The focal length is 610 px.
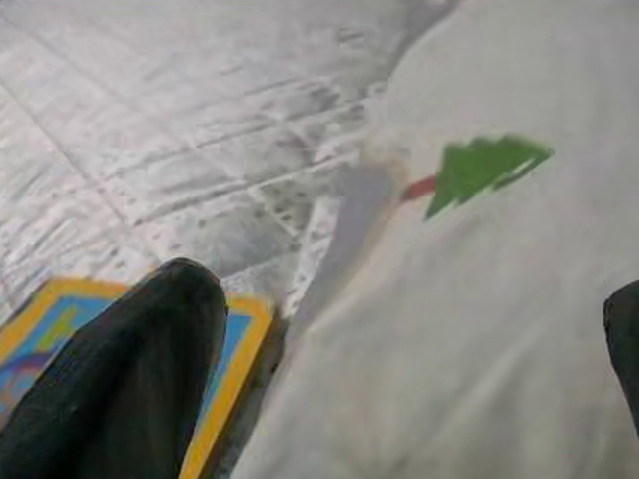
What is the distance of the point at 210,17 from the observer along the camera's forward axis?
1038 mm

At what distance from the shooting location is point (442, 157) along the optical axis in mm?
248

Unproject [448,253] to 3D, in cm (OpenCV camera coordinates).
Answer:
(4.4, 0.5, 20.4)

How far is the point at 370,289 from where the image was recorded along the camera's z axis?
21.1 centimetres

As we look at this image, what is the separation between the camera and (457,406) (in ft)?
0.576

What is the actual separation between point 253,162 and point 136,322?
0.505 m

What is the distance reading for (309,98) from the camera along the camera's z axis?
27.31 inches

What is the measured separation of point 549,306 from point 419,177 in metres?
0.090

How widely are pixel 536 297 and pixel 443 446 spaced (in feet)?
0.173

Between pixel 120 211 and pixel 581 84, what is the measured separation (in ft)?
1.306

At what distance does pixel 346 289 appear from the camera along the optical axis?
219 millimetres

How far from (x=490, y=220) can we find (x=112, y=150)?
0.511 metres

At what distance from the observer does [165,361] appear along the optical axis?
0.079 meters

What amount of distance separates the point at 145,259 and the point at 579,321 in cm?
35.5

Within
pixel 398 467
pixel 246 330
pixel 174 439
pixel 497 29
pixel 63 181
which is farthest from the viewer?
pixel 63 181

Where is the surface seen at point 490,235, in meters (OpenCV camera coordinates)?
(0.058, -0.001, 0.201)

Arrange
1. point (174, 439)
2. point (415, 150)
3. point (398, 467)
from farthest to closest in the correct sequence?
point (415, 150) → point (398, 467) → point (174, 439)

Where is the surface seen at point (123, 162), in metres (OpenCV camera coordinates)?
(-0.188, -0.074, 0.607)

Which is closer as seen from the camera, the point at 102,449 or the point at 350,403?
the point at 102,449

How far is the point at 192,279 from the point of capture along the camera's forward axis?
0.321ft

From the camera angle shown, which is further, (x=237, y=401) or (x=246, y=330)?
(x=246, y=330)

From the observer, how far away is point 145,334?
0.076 m

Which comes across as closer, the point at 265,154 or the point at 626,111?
the point at 626,111
